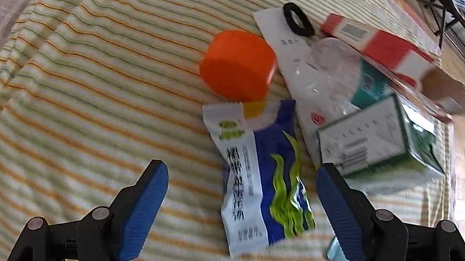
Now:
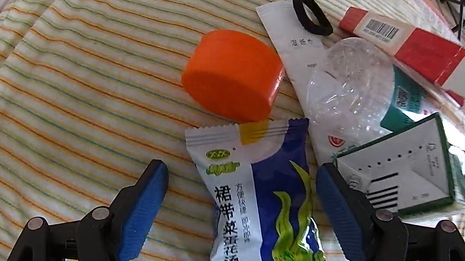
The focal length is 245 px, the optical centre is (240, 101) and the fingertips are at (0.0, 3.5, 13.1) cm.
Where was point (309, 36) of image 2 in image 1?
[295, 37]
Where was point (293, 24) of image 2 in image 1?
[283, 27]
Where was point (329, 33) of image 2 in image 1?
[311, 35]
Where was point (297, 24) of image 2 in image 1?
[286, 27]
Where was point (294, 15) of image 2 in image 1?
[284, 20]
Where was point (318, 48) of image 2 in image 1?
[302, 46]
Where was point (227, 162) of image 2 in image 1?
[235, 130]
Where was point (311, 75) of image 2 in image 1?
[297, 67]
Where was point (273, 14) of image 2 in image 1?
[266, 19]
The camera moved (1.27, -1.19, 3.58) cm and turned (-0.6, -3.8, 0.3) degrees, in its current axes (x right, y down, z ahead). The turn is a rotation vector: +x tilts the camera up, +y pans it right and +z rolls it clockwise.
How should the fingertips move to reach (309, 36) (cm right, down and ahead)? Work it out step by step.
Same point in image 1: (295, 37)
Lens distortion: small
Without the rotation = (295, 37) rotated by (0.6, 3.8, -0.3) degrees = (312, 33)
Parallax in x = 312 - 309 = 3 px, too small to triangulate
Estimated depth ≈ 15.6 cm
Right of the camera ≈ 4.6 cm
Down from the camera ≈ -4.4 cm
From the fingertips = (right, down, depth) - fingertips = (4.6, -4.4, 15.6) - (0.0, 3.5, 13.1) = (4.6, -7.9, 2.5) cm
If I closed now, would that point be between the fingertips? no
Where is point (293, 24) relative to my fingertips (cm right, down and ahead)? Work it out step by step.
Same point in image 1: (283, 27)
Lens distortion: small
Without the rotation = (283, 27) rotated by (0.6, 3.8, -0.3) degrees = (300, 23)
Parallax in x = 300 - 293 = 7 px, too small to triangulate
Estimated depth ≈ 15.6 cm
Right of the camera ≈ 3.6 cm
Down from the camera ≈ -5.2 cm
From the fingertips = (right, down, depth) - fingertips = (3.6, -5.2, 15.6) - (0.0, 3.5, 13.1) = (3.6, -8.7, 2.5) cm
If I closed now, would that point be between the fingertips? no
